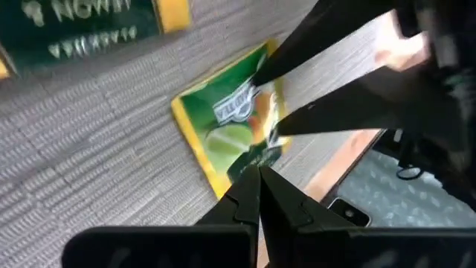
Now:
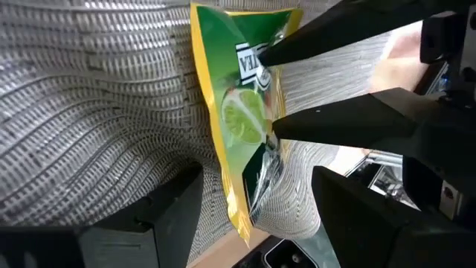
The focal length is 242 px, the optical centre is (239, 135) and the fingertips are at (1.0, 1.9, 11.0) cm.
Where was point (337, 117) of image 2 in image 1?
[330, 107]
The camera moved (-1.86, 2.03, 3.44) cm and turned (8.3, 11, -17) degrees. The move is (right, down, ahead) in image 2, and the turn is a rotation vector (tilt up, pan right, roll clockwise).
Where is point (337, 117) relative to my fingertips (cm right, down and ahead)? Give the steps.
Match in image 1: (330, 107)
Lens distortion: small
Without the rotation = (330, 107) rotated by (-8.3, -11, 17) degrees = (279, 162)
Disparity in x = 279 - 337 = -58 px
Pixels from centre = 279 - 239 = 40 px
Depth = (focal length * move right - pixels from centre * move ahead) / disparity = (242 * (-1.86) - 40 * 3.44) / (-58) = (-450.12 - 137.6) / (-58) = -587.72 / (-58) = 10.1 cm
Right of the camera = (x - centre x) * depth / focal length = (337 - 239) * 10.1 / 242 = 4.1 cm
Down from the camera = (y - centre y) * depth / focal length = (117 - 135) * 10.1 / 242 = -0.8 cm
From the fingertips = (right, down, depth) - fingertips = (4.1, -0.8, 10.1) - (1.0, 1.9, 11.0) = (3.1, -2.7, -0.9) cm
Between the fingers? no
